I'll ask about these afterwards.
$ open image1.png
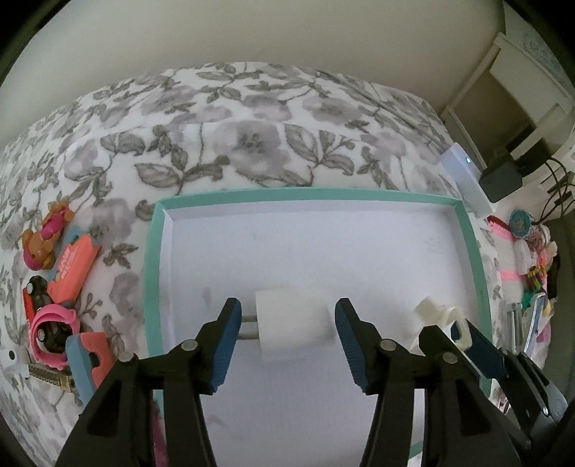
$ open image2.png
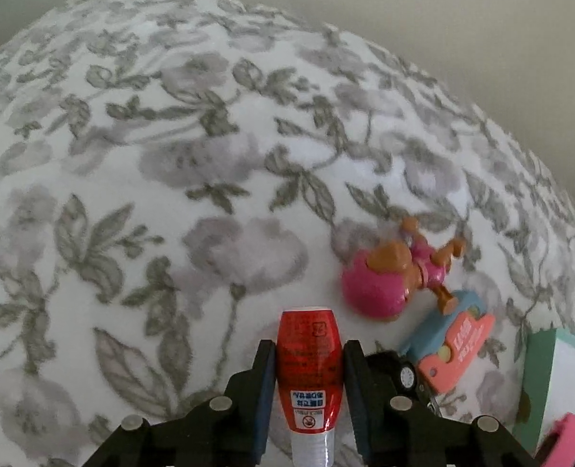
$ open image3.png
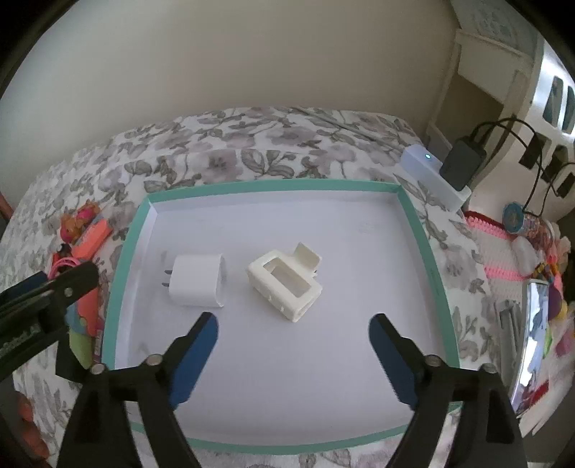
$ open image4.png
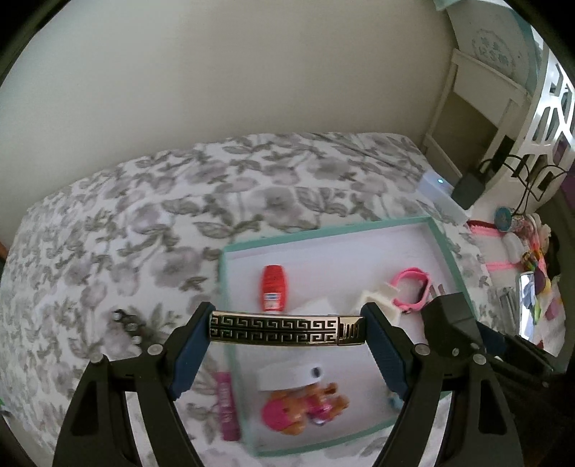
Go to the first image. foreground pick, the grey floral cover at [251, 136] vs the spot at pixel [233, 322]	spot at pixel [233, 322]
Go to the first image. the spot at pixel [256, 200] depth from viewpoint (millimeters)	154
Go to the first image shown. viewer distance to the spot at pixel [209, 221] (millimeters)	160
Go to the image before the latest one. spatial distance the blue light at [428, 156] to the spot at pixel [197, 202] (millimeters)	315
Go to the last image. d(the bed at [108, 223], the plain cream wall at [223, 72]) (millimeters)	354
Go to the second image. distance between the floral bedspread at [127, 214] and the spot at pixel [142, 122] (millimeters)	79
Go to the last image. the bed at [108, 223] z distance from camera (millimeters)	299
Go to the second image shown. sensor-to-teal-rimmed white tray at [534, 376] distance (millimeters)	144
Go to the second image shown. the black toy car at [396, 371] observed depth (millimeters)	116
